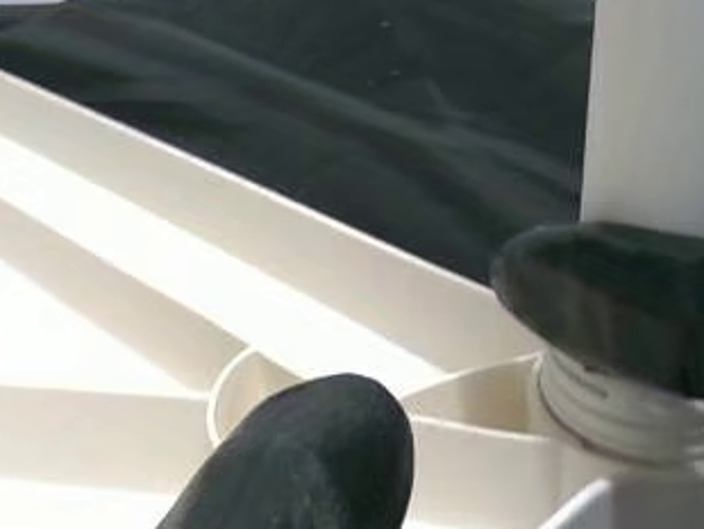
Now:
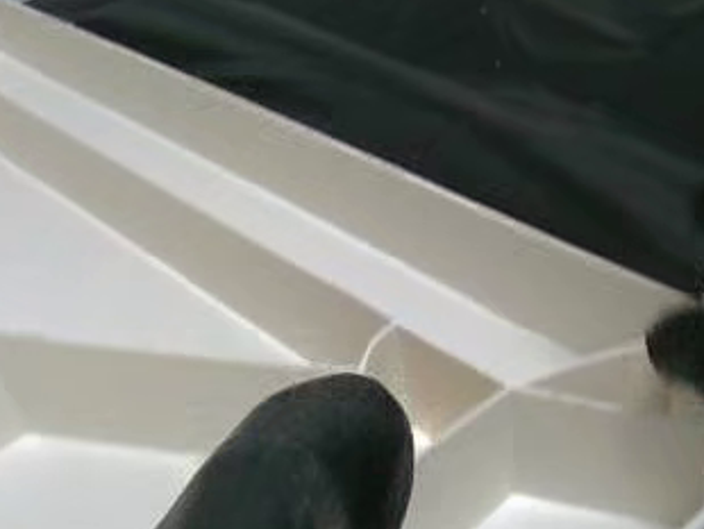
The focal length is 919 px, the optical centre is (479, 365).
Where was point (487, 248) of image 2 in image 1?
[360, 266]
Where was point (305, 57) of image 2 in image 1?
[204, 79]
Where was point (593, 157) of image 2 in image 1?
[484, 173]
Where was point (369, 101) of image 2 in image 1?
[265, 121]
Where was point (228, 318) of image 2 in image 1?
[102, 344]
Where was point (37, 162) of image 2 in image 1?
out of view
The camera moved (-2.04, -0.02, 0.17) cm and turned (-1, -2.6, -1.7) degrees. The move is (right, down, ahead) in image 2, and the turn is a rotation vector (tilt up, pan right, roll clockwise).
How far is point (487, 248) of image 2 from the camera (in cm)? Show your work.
In image 1: (360, 266)
Lens distortion: small
With the camera's turn undone = (360, 266) rotated by (1, 2.6, 1.7) degrees = (405, 247)
Parallax in x = 405 - 487 = -82 px
Pixels from centre = 405 - 479 = -74 px
Depth = (focal length · move right - pixels from centre · move ahead) / parallax = (919 · (-2.04) - (-74) · 0.17) / (-82) = (-1874.76 - (-12.58)) / (-82) = -1862.18 / (-82) = 22.7 cm
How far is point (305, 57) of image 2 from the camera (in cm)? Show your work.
In image 1: (204, 79)
Lens distortion: small
With the camera's turn undone = (204, 79) rotated by (1, 2.6, 1.7) degrees = (256, 58)
Parallax in x = 256 - 305 = -49 px
Pixels from centre = 256 - 479 = -223 px
Depth = (focal length · move right - pixels from centre · move ahead) / parallax = (919 · (-2.04) - (-223) · 0.17) / (-49) = (-1874.76 - (-37.91)) / (-49) = -1836.85 / (-49) = 37.5 cm
